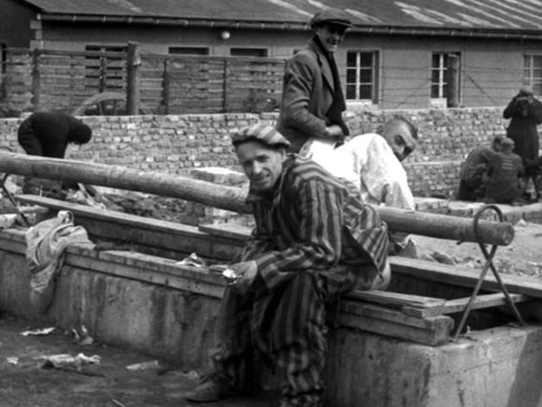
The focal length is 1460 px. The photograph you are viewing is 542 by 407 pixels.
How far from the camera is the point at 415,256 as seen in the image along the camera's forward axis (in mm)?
8683

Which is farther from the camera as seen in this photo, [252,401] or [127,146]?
[127,146]

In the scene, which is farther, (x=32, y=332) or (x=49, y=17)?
(x=49, y=17)

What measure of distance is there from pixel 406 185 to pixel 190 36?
18192 mm

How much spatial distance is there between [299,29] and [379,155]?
18986 mm

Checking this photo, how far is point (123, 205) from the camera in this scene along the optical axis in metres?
15.3

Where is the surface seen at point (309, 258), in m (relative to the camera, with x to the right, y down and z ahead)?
(0.18, 0.25, 6.78)

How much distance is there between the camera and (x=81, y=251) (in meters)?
9.26

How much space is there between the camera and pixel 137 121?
68.0 ft

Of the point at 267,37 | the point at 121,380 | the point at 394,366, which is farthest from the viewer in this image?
the point at 267,37

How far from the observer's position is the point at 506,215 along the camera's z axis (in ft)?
48.1

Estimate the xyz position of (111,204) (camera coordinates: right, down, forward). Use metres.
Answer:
(-1.62, 0.01, 14.98)

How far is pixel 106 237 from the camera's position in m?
10.2

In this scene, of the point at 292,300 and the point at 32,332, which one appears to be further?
the point at 32,332

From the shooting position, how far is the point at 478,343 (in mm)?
6807

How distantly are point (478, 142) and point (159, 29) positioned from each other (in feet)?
20.1

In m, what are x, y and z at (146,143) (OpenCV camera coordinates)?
(-1.77, -0.85, 20.86)

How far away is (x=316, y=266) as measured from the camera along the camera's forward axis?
6.80 meters

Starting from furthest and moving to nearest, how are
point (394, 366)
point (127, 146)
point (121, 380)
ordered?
point (127, 146)
point (121, 380)
point (394, 366)

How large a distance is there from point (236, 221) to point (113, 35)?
10228 millimetres

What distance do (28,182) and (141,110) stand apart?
856cm

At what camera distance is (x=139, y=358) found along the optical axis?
864 centimetres

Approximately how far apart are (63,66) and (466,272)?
1503cm
